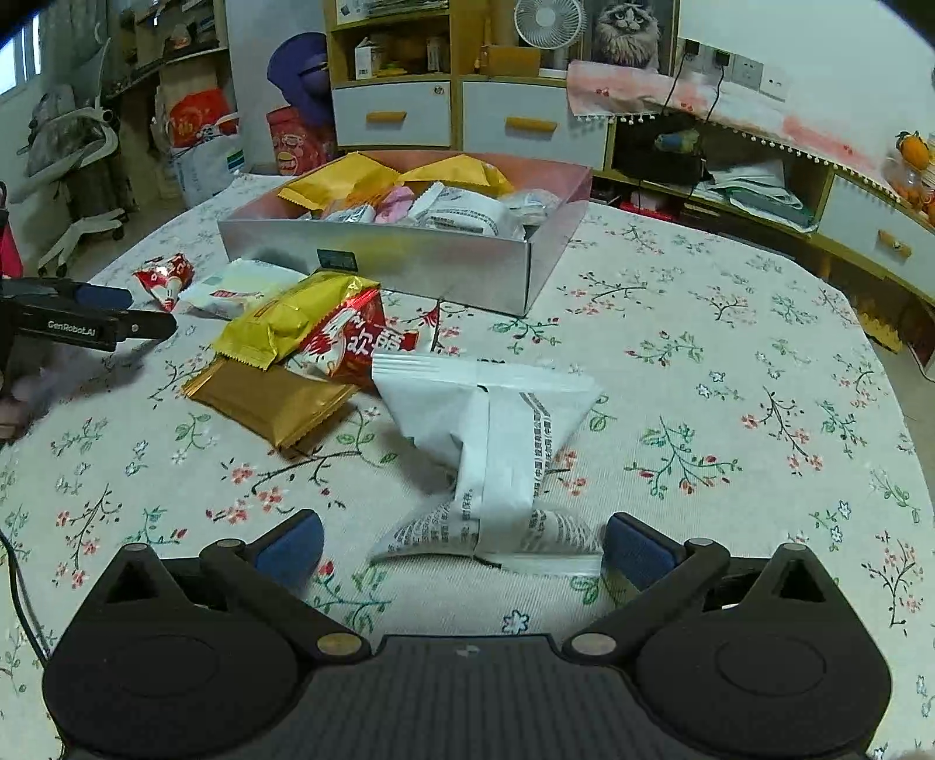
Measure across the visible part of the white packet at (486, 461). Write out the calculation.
True size ≈ 6.4 cm
Edges: (481, 559), (491, 364)
Size in the image = √((491 - 481)² + (559 - 364)²) = 195 px
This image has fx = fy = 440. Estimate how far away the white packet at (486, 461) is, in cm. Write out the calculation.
Distance = focal length · true size / size in the image = 440 · 6.4 / 195 = 14.4 cm
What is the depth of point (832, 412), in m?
0.19
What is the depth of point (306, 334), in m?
0.21
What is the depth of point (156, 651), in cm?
4.3
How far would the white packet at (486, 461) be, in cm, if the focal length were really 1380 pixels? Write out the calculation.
Distance = focal length · true size / size in the image = 1380 · 6.4 / 195 = 45.3 cm
